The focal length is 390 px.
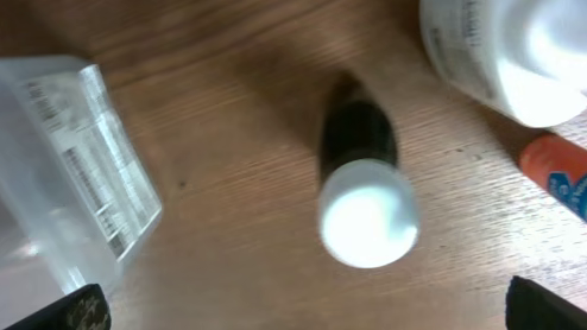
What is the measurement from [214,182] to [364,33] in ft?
0.403

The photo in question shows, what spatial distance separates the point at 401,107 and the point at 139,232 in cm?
15.9

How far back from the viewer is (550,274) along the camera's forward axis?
244 mm

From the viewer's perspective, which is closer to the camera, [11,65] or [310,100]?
[11,65]

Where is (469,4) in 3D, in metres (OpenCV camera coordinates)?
(0.056, -0.051, 0.121)

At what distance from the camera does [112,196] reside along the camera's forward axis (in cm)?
19.4

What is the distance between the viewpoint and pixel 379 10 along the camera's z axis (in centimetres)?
19.8

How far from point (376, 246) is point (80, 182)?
0.445 feet

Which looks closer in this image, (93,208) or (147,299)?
(93,208)

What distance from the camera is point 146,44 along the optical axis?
0.700ft

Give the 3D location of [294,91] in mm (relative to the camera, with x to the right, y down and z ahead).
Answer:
(0, -41, 216)

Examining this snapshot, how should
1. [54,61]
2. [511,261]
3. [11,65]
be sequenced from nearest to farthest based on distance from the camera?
[11,65] → [54,61] → [511,261]

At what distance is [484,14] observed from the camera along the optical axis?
0.112 m

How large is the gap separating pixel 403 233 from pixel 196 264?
0.598ft

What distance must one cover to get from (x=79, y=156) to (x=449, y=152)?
19.5 cm

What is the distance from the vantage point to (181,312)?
10.94 inches

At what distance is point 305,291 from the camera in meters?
0.262

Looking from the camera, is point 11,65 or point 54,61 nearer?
point 11,65

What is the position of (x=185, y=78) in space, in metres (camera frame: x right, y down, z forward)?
(-0.061, -0.049, 0.218)

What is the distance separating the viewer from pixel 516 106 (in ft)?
0.382

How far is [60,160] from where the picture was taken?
0.165 meters

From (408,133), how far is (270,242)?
11.0 centimetres

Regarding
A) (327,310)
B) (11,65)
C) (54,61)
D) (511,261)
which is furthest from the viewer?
(327,310)
